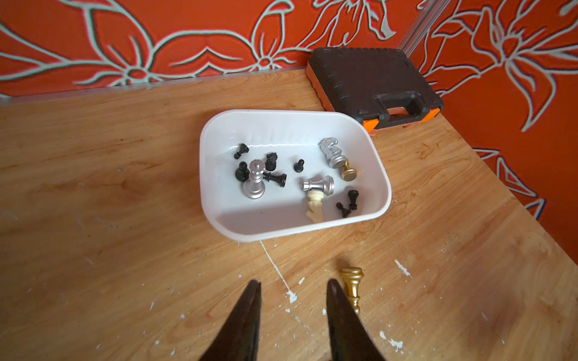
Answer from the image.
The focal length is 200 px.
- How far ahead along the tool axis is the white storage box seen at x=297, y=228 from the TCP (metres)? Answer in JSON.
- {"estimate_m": 0.109}
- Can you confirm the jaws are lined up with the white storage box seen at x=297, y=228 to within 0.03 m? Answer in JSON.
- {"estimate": false}
